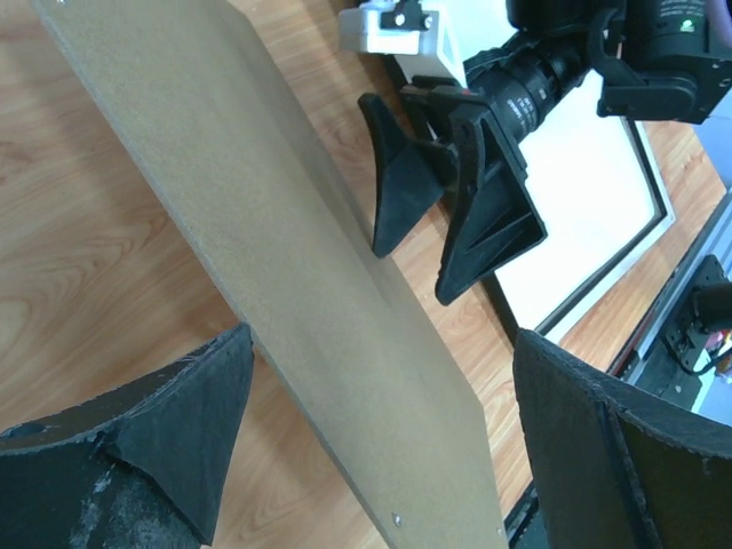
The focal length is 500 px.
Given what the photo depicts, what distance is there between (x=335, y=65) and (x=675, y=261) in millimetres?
534

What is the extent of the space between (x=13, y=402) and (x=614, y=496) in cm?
33.4

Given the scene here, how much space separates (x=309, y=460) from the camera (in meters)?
0.374

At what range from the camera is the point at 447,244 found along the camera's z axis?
0.304 m

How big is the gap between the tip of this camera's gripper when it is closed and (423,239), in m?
0.324

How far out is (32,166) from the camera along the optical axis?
0.327 meters

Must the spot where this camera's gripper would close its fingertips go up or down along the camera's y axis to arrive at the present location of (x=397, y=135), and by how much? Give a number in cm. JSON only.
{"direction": "up", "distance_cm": 12.1}

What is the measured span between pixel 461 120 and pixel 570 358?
18.0 cm

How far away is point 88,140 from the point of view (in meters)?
0.346

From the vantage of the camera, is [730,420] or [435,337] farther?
[730,420]

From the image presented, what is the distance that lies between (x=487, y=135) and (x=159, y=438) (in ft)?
0.753

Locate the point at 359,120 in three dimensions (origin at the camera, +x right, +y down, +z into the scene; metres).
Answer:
(-0.005, -0.142, 0.458)

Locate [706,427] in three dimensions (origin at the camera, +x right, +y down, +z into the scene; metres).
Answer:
(0.056, 0.025, 0.078)

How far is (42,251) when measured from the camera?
320mm

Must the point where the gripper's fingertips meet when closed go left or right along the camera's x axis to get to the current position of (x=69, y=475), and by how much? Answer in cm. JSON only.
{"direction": "left", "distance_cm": 4.2}

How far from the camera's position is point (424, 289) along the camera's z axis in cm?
45.4

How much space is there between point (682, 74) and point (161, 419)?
13.45 inches

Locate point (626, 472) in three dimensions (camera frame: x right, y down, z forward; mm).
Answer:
(42, 32, 78)

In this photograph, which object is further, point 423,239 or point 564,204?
point 564,204

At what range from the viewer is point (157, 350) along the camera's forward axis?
34.0 cm

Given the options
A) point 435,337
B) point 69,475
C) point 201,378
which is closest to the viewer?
point 69,475

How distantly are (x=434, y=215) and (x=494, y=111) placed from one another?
0.222 metres

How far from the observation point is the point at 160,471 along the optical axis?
0.087m

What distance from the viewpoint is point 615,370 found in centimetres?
56.8

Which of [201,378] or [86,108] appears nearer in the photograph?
[201,378]

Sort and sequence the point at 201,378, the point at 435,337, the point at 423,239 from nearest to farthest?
the point at 201,378 < the point at 435,337 < the point at 423,239

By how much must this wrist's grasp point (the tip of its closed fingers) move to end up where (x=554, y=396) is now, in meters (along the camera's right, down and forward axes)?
(0.038, 0.009, -0.039)
